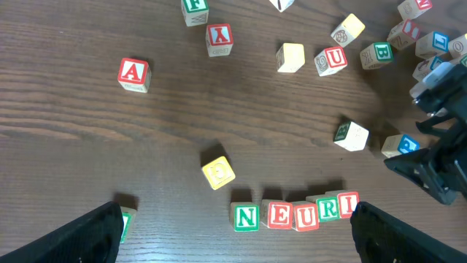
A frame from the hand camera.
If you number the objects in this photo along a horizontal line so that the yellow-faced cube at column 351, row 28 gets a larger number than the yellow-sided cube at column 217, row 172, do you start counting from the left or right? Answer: Left
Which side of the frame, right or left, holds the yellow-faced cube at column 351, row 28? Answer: Right
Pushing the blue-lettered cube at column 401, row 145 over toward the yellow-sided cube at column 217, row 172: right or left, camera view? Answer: Left
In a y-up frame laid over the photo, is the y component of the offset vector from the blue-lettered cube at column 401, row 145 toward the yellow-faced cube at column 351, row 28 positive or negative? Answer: Positive
